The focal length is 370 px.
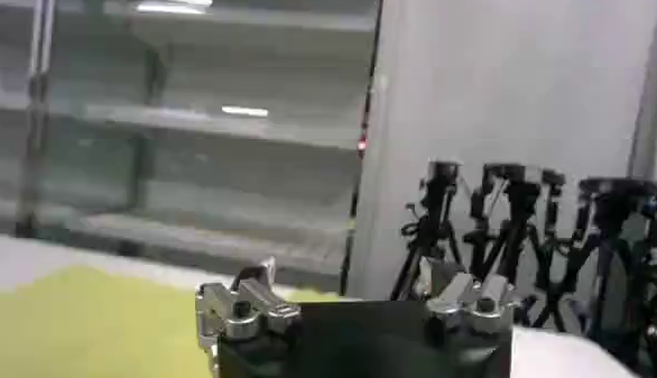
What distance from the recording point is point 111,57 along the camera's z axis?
4.532ft

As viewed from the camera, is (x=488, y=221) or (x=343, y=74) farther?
(x=343, y=74)

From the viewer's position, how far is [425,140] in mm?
1527

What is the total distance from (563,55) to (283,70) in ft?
3.716

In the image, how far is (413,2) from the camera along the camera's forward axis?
4.901 ft

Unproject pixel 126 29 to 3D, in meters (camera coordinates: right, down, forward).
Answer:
(-0.741, -0.583, 1.383)

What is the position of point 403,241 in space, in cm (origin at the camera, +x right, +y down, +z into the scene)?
(31.0, 21.8, 152.9)

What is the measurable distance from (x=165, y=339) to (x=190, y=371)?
5.9 cm

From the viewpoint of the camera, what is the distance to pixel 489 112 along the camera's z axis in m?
1.498

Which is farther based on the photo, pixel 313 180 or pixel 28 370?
pixel 313 180

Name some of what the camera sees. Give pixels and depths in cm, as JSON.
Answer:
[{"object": "shirt", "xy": [82, 332], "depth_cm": 34.6}]

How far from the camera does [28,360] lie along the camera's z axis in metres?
0.298

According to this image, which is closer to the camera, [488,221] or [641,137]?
[488,221]

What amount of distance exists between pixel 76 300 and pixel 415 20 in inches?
59.05

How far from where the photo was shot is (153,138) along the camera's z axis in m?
1.563

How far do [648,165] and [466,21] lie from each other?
3.048 ft

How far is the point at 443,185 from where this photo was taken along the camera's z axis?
1.140 m

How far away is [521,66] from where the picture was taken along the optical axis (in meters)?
1.474
